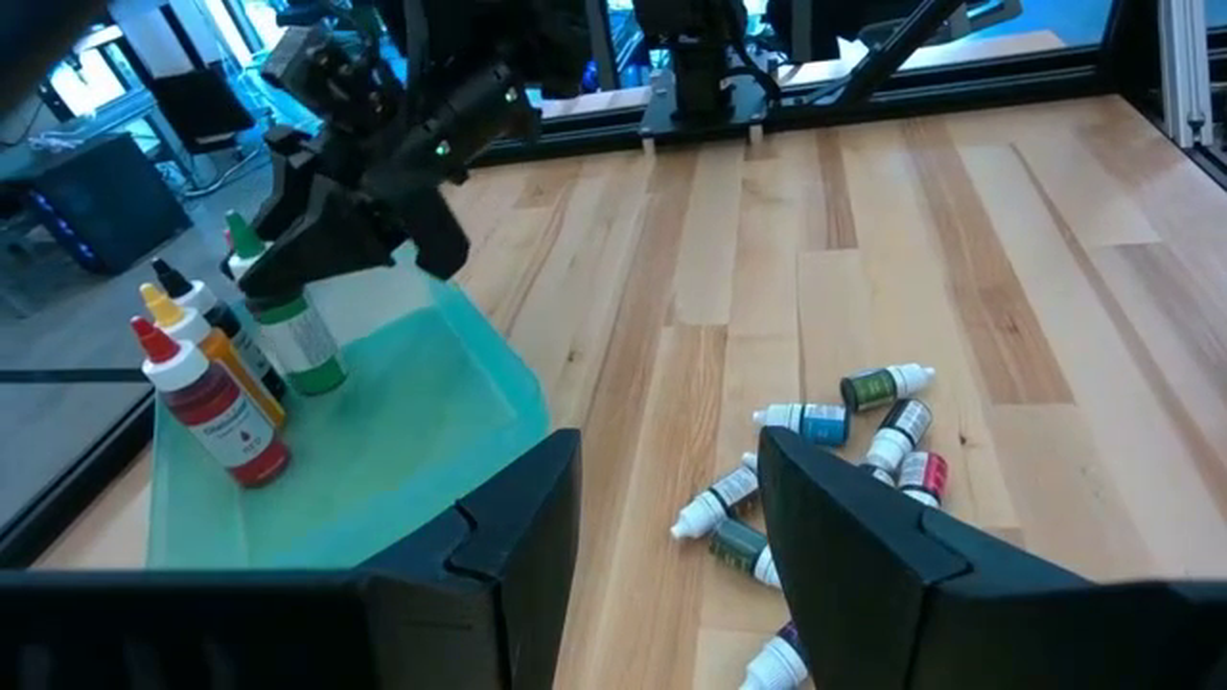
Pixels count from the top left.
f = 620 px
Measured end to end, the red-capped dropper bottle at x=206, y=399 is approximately 4.7in.
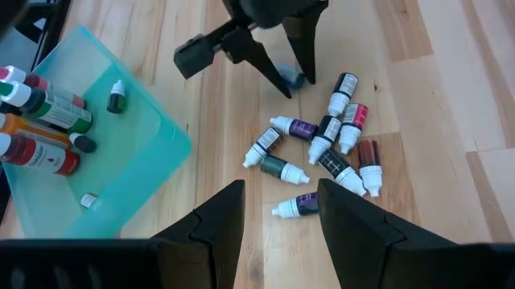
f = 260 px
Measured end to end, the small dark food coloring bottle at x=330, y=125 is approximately 1.9in.
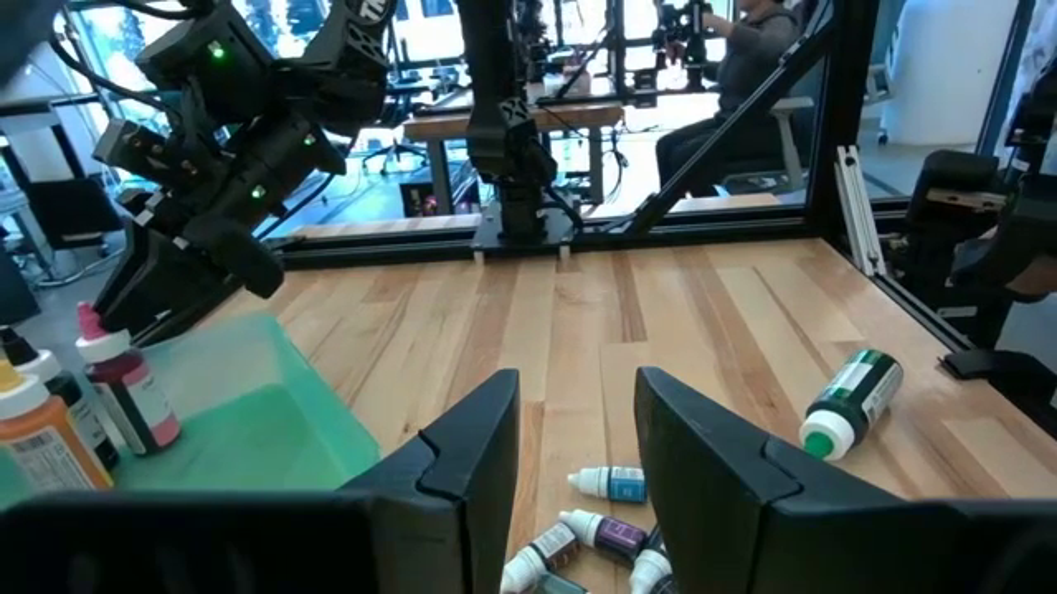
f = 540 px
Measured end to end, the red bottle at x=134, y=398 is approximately 4.6in.
